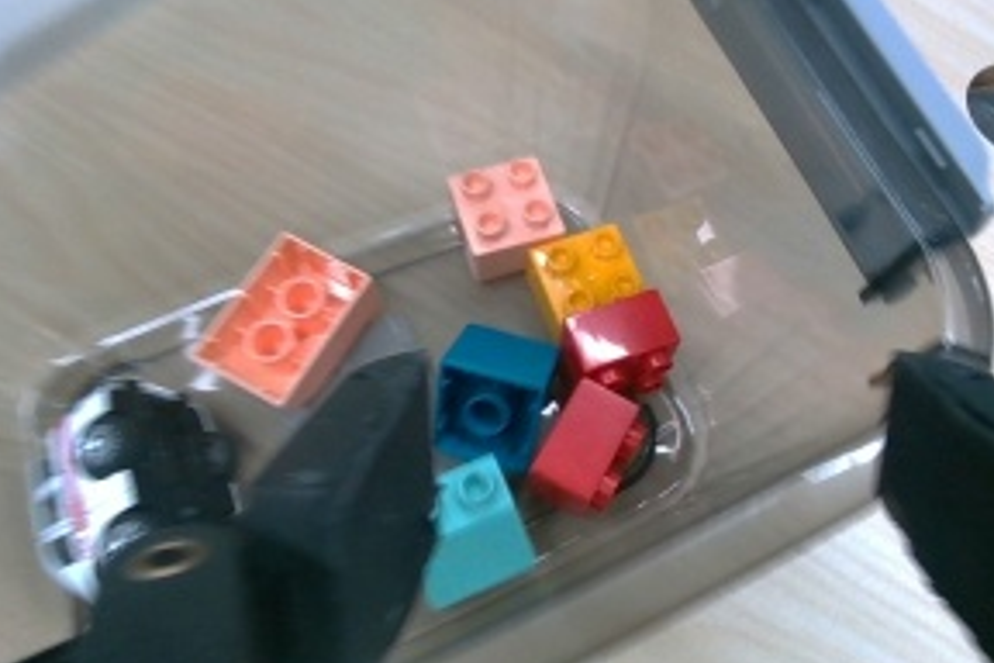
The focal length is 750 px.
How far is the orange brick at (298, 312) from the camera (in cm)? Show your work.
Physical span ≈ 4.7 cm
Opposite edges: (246, 384), (338, 259)
Span in pixels = √((338 − 246)² + (384 − 259)²) = 155 px
Distance from the camera = focal length × physical span / span in pixels = 750 × 4.7 / 155 = 22.7 cm
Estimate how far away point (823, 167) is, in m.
0.15
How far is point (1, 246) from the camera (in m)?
0.25
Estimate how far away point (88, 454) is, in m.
0.19
